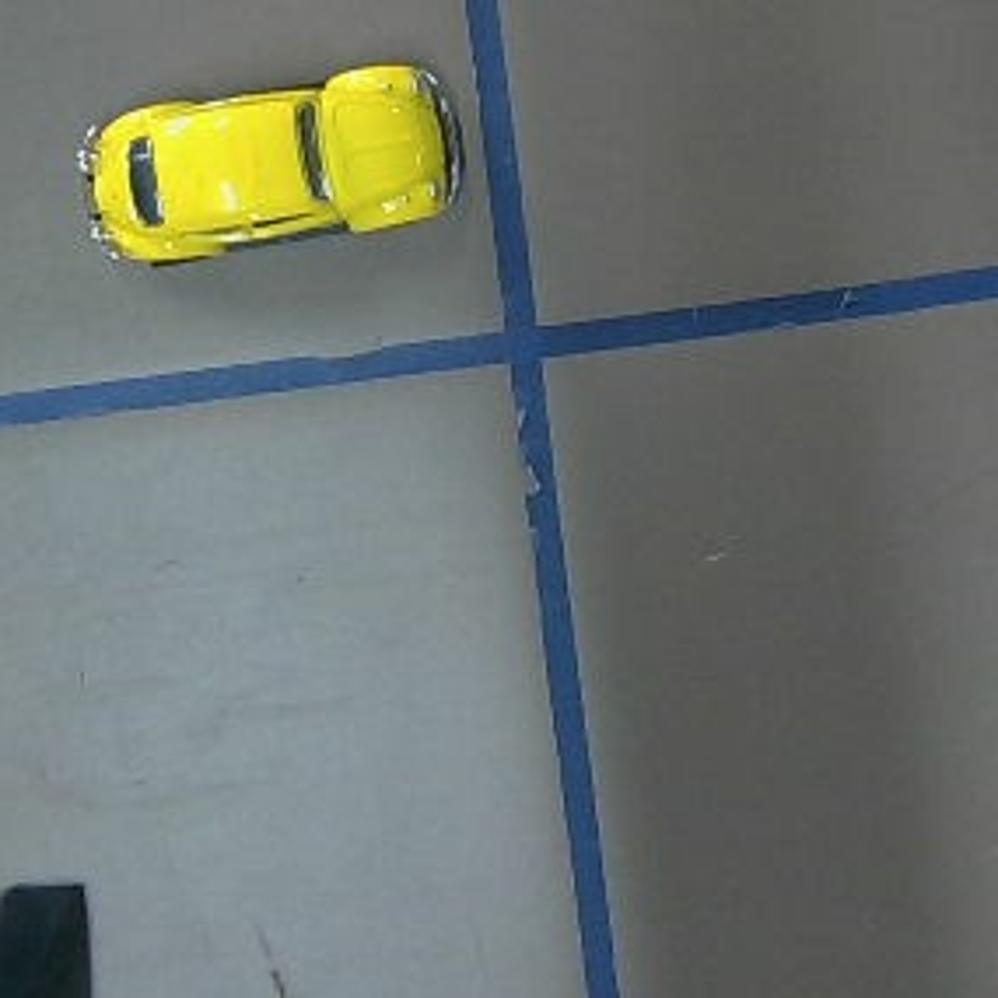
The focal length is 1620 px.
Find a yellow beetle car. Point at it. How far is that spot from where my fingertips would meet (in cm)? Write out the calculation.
Where the fingertips would meet: at (573, 924), depth ≈ 16.0 cm
Yellow beetle car: at (194, 180), depth ≈ 46.5 cm
Forward = object depth - fingertip depth = 46.5 - 16.0 = 30.5 cm
Right of the fingertips ≈ -8.5 cm
Down from the fingertips ≈ -10.4 cm
Distance = √(forward² + right² + down²) = √(30.5² + (-8.5)² + (-10.4)²) = 33.3 cm
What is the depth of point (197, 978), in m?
0.520
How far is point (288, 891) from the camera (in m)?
0.518
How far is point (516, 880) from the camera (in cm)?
51.7
